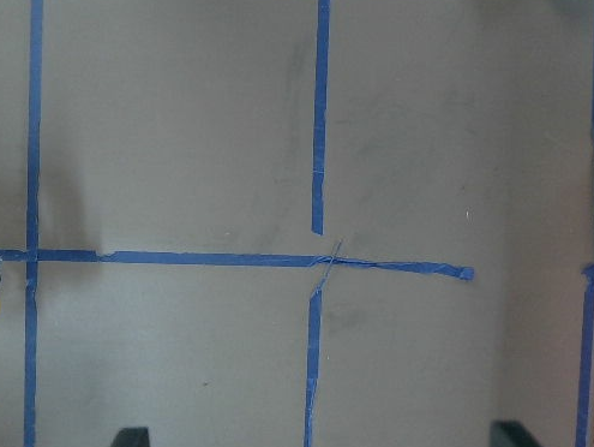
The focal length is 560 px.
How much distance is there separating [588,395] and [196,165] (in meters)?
0.392

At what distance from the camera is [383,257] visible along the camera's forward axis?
18.79 inches

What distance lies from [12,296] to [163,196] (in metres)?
0.156

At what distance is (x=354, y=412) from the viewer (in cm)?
48.1

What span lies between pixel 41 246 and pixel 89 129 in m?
0.108

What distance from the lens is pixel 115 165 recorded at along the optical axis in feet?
1.525

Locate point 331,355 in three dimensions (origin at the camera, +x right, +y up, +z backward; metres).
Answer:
(0.030, -0.113, -0.478)

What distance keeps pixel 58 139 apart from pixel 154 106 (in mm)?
86

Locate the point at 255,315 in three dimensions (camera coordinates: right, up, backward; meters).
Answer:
(-0.036, -0.079, -0.474)

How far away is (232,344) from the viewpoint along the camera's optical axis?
47.4 cm

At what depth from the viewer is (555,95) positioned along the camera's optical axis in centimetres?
47.9

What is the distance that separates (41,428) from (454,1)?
0.504m

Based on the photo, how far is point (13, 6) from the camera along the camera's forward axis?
45.6 centimetres

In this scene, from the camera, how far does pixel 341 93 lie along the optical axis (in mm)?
471

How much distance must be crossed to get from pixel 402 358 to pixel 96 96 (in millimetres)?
341

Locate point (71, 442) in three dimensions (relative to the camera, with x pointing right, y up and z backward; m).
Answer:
(-0.196, -0.190, -0.471)

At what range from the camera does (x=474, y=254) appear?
18.92 inches

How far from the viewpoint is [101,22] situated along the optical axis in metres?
0.460
